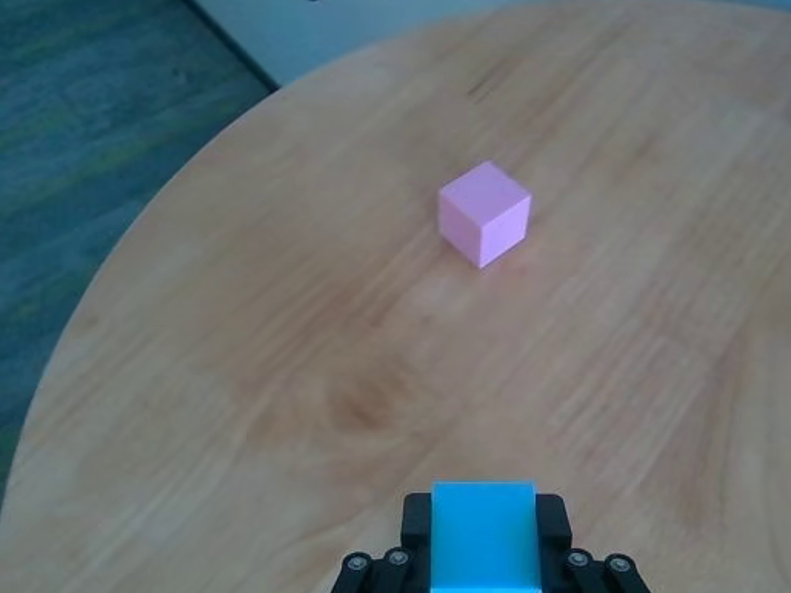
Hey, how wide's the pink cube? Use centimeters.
4.3 centimeters
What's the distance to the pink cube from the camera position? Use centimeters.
27.2 centimeters
